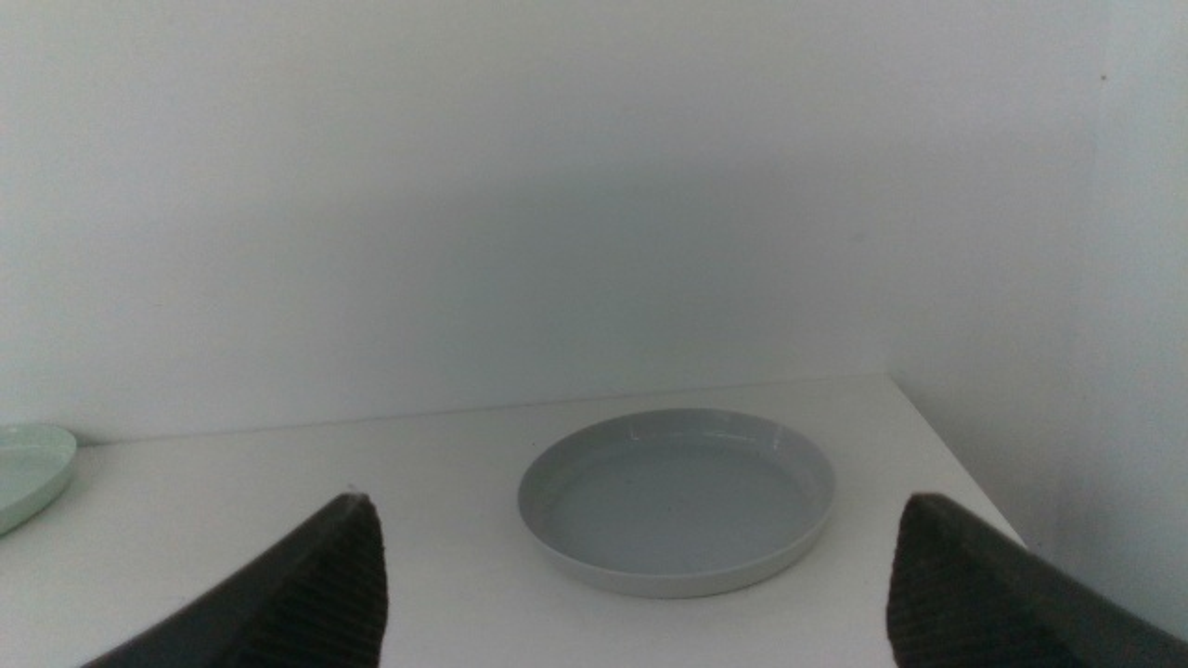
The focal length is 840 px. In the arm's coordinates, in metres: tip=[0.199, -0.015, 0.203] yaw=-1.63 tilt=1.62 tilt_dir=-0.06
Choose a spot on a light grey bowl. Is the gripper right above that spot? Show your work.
Light grey bowl: at (678, 496)
Spot straight below the gripper: below the picture
Error right in the picture ~ 0.025 m
Error up in the picture ~ 0.356 m
Picture right, in the arm's axes = (cos(yaw), sin(yaw)) = (cos(-1.63), sin(-1.63)) = (-0.059, -0.998)
Picture up, in the arm's axes = (-sin(yaw), cos(yaw)) = (0.998, -0.059)
Move = error right * picture right + error up * picture up = 0.025 * (-0.059, -0.998) + 0.356 * (0.998, -0.059) = (0.354, -0.046) m
Goal = tip + move = (0.199, -0.015) + (0.354, -0.046) = (0.553, -0.061) m
Length of the move = sqrt(0.354**2 + (-0.046)**2) = 0.357 m
Lined up (within 0.02 m)? 0.357 >= 0.02, so no
